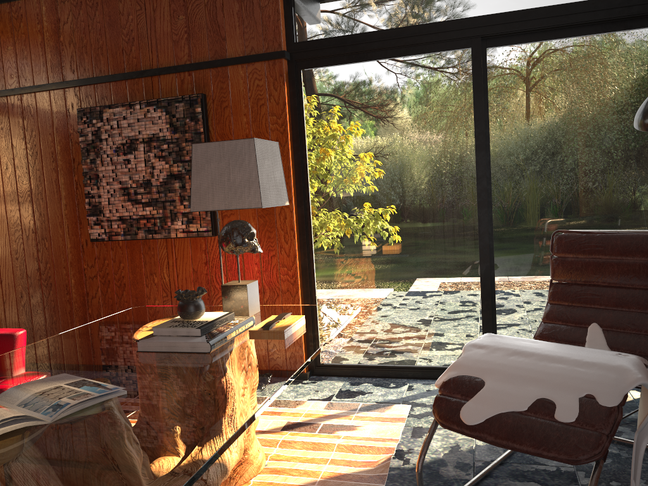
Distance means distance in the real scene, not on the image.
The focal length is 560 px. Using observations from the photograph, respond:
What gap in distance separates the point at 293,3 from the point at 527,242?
1.93 metres

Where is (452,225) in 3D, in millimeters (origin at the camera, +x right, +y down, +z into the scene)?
(733, -99, 3194)

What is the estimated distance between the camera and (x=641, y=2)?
281 cm

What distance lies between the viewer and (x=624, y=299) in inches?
95.3

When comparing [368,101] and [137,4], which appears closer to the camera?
[368,101]

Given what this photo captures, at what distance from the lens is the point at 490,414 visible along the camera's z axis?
179 centimetres

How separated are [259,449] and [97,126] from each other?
2.35 metres

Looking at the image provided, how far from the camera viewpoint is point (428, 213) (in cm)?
322

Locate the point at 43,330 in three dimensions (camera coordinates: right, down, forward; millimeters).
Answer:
(-1980, 615, 3968)

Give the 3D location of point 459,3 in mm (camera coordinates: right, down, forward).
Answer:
(737, -1306, 3060)

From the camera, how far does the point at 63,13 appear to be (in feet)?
12.0

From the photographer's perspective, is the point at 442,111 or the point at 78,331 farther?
the point at 442,111

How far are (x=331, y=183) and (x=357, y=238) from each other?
361 millimetres

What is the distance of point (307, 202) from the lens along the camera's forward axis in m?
3.41

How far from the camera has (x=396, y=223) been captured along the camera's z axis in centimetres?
328

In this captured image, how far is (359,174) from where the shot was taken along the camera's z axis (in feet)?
10.9

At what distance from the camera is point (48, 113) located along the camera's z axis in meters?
3.77

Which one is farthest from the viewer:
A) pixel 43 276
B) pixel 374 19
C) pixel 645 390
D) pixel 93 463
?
pixel 43 276

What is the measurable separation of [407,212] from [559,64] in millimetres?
1124

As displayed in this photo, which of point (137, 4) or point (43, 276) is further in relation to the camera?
point (43, 276)

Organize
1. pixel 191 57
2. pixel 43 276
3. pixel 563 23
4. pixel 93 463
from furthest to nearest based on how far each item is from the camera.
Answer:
pixel 43 276, pixel 191 57, pixel 563 23, pixel 93 463

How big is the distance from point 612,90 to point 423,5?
3.63ft

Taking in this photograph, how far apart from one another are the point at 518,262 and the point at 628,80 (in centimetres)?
110
